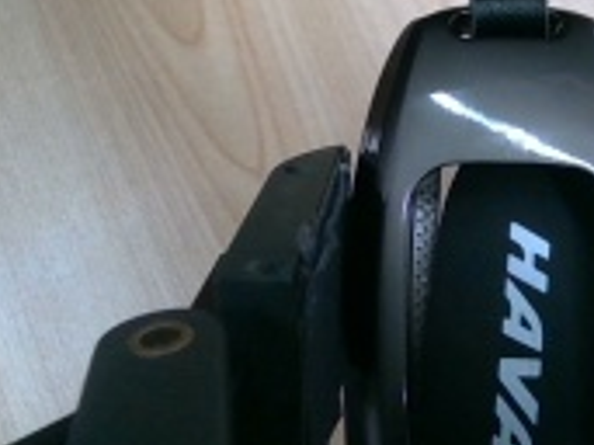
closer one (pixel 439,60, pixel 95,328):
pixel 439,60
real distance pixel 251,182 to pixel 95,328 (metres):
0.05
far object pixel 237,1 vs pixel 467,259:
pixel 237,1
true distance pixel 439,60 to pixel 307,338 (metres):
0.04
pixel 251,182 depth (from camera) (metres):
0.19
